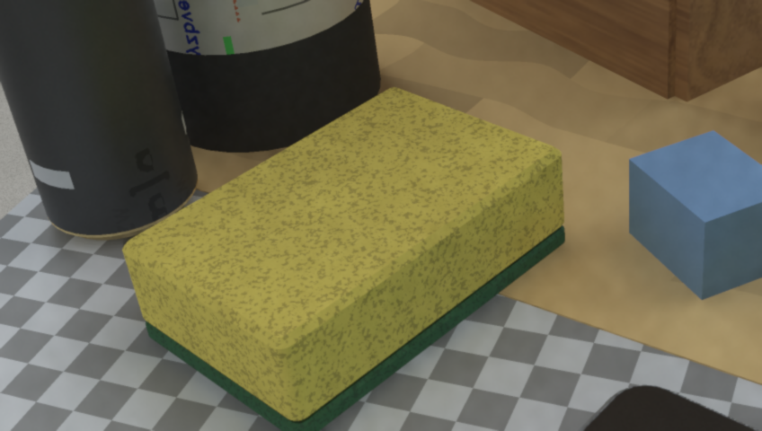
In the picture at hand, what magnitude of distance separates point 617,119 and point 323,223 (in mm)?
140

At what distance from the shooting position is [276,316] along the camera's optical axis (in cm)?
29.0

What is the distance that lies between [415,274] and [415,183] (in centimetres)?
3.4

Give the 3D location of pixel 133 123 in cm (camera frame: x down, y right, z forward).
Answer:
(-2.9, -7.8, 36.7)

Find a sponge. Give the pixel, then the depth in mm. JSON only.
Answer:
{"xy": [347, 254], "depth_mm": 308}

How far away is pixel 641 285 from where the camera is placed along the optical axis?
33.6 cm

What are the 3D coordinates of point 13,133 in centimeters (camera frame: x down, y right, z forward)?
(-14.5, -64.9, 205.7)

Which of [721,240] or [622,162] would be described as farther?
[622,162]

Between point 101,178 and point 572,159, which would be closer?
point 101,178

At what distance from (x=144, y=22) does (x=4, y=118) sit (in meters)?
1.85

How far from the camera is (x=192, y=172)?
39.9 cm

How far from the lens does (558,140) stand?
15.99 inches

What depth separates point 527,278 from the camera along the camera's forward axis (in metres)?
0.34

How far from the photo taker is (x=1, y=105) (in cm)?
215.3

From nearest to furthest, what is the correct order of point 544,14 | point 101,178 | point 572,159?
point 101,178 < point 572,159 < point 544,14

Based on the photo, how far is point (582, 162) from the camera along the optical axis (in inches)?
15.45

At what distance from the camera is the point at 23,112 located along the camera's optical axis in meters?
0.36

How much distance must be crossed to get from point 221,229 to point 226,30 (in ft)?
0.33
